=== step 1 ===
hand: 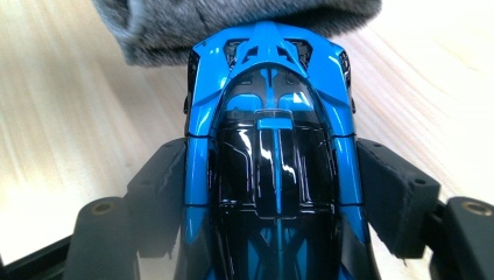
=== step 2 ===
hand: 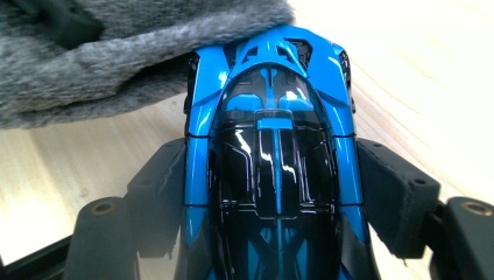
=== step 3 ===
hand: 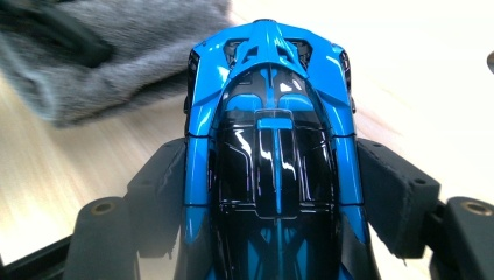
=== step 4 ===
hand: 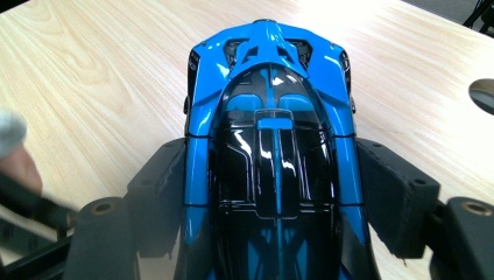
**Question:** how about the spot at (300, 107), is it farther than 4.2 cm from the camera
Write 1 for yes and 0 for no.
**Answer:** 1

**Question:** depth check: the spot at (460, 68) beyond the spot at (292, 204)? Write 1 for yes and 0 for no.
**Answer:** 1

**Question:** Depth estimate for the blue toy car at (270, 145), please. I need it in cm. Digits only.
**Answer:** 7.9

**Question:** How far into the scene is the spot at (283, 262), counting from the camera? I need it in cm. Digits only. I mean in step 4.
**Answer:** 7.5

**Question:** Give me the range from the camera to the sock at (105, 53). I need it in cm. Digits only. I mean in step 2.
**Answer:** 10.3

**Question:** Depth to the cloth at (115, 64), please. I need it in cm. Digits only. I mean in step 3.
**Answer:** 15.9

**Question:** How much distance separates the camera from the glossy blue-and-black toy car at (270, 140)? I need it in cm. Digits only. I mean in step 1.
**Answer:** 7.8

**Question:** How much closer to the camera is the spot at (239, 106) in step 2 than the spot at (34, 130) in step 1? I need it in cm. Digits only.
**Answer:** 10.0

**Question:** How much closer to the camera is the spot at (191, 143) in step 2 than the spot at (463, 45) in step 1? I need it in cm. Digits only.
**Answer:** 12.4

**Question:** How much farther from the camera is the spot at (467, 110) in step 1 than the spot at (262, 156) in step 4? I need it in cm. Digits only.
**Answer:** 10.3

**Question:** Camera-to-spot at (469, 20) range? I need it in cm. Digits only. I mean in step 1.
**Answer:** 21.6

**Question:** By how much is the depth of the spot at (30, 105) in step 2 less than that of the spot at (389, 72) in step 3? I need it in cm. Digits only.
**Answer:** 13.4

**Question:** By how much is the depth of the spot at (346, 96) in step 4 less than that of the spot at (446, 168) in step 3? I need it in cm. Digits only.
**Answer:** 10.7

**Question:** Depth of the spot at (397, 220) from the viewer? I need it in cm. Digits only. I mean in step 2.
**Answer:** 6.8

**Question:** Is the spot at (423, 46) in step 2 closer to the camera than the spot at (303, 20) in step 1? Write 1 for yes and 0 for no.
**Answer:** 0

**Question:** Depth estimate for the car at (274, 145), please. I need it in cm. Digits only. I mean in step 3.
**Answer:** 7.8

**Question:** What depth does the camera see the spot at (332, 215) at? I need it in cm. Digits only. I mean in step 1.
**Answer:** 7.7

